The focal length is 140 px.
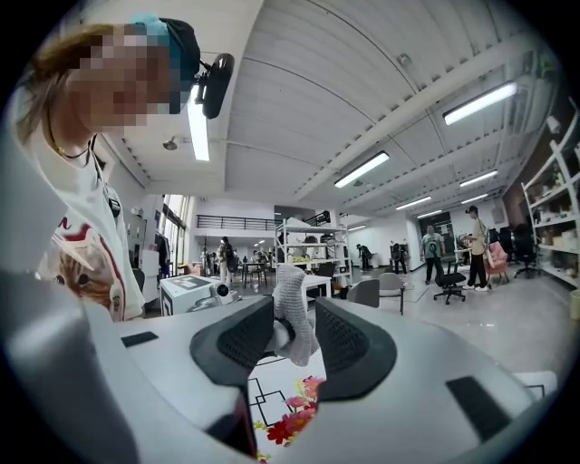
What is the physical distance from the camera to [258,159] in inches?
94.17

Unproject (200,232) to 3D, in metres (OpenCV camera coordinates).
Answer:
(-3.531, 0.083, 4.698)

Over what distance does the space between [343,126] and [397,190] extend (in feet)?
10.440

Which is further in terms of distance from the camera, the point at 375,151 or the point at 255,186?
the point at 255,186

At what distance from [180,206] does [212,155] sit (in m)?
4.344

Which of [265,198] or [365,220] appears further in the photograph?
[365,220]

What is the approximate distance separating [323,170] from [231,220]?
378.0 cm

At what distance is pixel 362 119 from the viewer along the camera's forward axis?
4.960ft

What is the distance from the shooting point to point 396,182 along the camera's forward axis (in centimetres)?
304.8

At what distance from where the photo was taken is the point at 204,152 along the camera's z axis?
5.037 feet

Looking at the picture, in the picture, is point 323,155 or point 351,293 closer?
point 351,293

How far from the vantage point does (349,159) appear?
2.191 meters

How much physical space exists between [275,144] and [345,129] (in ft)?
3.777

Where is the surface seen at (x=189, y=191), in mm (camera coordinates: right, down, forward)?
(-2484, -939, 2796)

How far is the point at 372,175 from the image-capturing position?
9.769 ft

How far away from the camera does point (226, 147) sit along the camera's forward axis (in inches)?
67.66

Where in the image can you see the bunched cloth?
(294, 317)

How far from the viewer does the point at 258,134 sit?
180.3 centimetres
